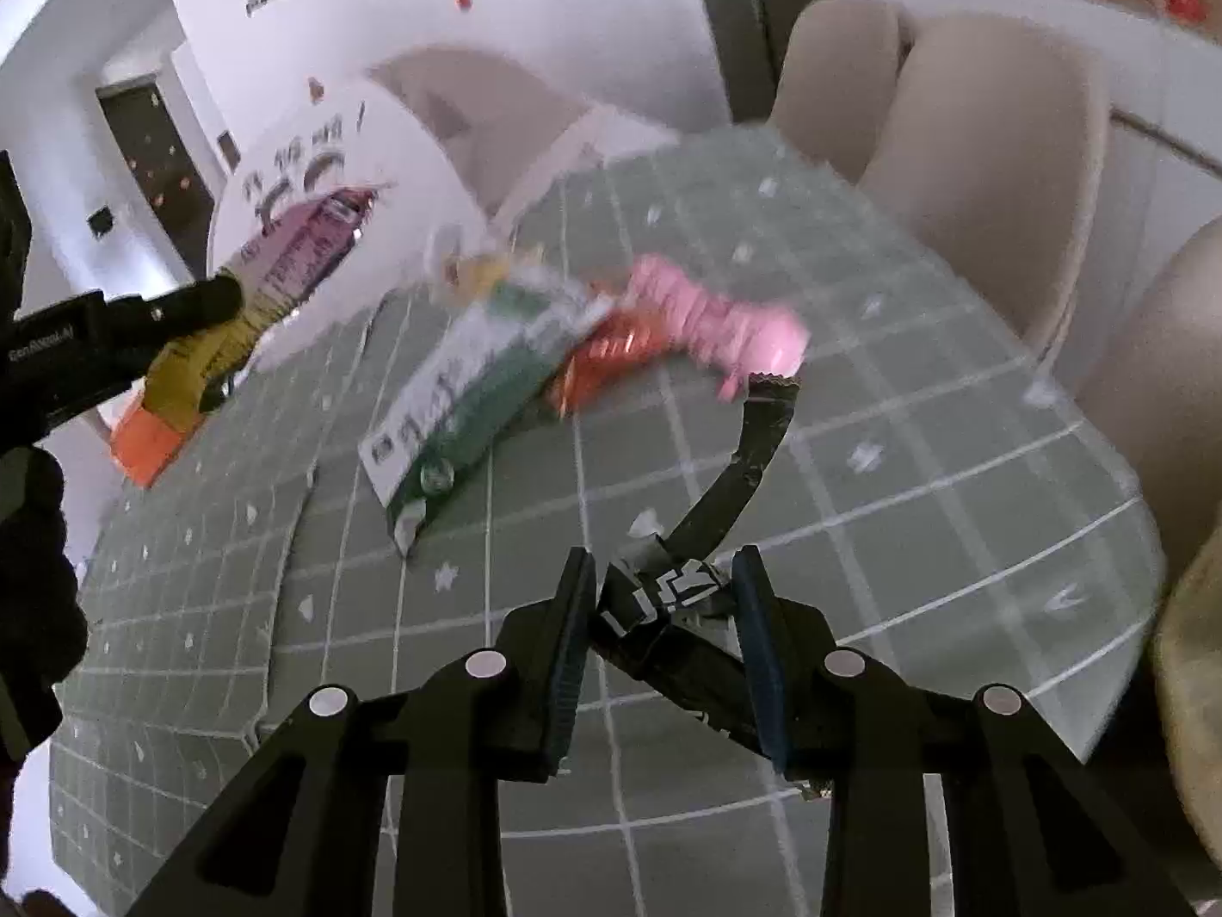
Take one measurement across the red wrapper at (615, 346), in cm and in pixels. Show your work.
Real span ~ 7.4 cm
Edges: (545, 393), (662, 316)
Span in the image = sqrt((662 - 545)**2 + (393 - 316)**2) = 140 px
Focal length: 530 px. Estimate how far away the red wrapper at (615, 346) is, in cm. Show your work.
Distance = focal length * real span / span in the image = 530 * 7.4 / 140 = 28.0 cm
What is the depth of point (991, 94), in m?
0.550
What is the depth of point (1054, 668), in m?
0.136
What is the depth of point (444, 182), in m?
0.465
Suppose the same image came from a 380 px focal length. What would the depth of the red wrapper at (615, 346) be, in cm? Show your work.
Distance = focal length * real span / span in the image = 380 * 7.4 / 140 = 20.1 cm
